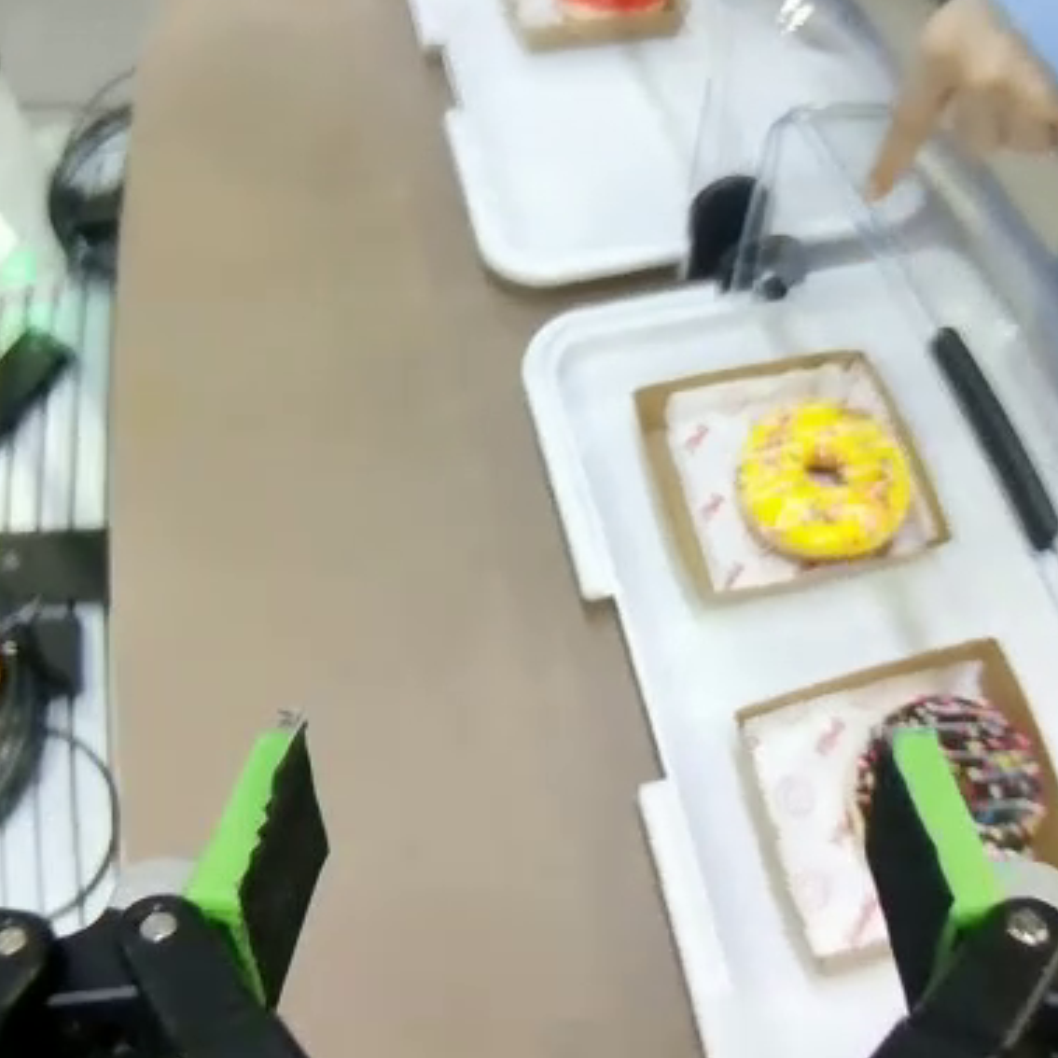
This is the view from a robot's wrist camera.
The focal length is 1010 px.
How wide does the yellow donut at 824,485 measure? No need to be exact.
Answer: Probably around 9 centimetres.
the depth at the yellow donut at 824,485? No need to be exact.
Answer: Its depth is about 54 centimetres.
